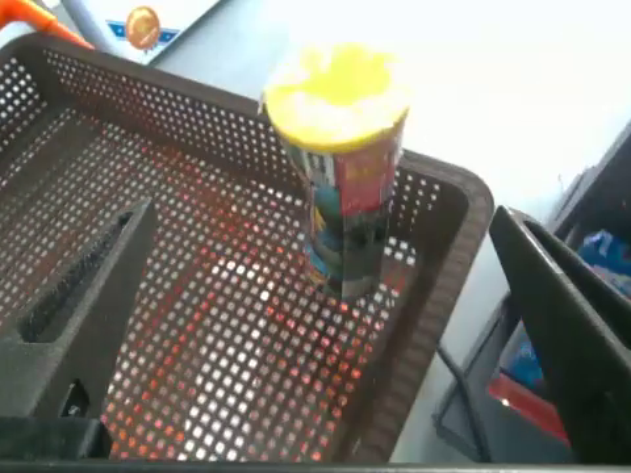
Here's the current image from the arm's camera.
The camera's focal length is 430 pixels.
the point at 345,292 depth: 34.2 centimetres
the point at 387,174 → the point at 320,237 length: 7.3 centimetres
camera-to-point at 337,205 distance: 22.5 centimetres
